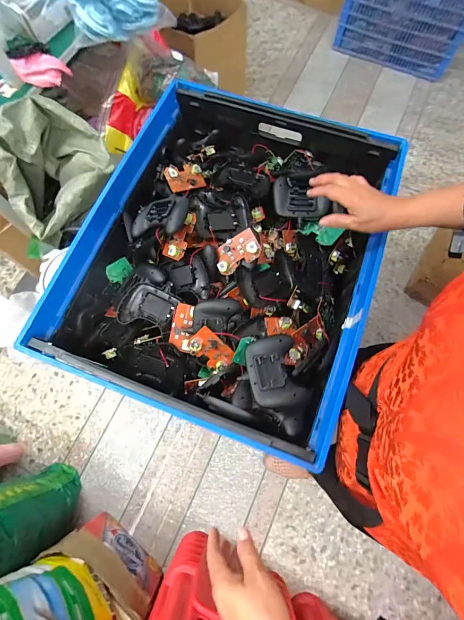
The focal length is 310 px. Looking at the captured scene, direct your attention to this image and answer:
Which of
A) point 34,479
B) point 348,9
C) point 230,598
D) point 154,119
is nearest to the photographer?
point 230,598

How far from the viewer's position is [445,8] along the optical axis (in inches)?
68.57

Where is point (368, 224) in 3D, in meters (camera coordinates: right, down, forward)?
(0.210, -0.132, 0.482)

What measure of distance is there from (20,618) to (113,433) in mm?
636

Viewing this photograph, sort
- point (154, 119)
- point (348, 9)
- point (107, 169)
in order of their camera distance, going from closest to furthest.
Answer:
point (154, 119), point (107, 169), point (348, 9)

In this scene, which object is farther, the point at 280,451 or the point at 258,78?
the point at 258,78

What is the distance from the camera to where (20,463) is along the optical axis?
1210mm

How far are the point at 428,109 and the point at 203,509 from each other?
2461 mm

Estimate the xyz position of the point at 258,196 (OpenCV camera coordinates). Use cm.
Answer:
(5.6, -24.3, 67.1)

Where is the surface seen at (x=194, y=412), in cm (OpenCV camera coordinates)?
(-5.7, 15.5, 47.3)

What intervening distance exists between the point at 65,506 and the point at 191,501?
433mm

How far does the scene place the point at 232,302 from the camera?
58.9cm

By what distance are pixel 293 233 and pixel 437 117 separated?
75.08 inches

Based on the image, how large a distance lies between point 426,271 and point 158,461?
1.322m

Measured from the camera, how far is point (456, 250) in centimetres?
42.1

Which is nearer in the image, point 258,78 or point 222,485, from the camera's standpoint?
point 222,485

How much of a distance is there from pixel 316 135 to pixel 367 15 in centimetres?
203.1

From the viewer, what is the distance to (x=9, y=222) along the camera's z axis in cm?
105.2

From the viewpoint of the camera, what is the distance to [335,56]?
6.940 feet

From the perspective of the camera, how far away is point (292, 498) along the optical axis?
118.2 cm

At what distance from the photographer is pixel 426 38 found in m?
1.859

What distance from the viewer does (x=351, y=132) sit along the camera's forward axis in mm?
646

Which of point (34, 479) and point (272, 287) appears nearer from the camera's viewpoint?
point (272, 287)
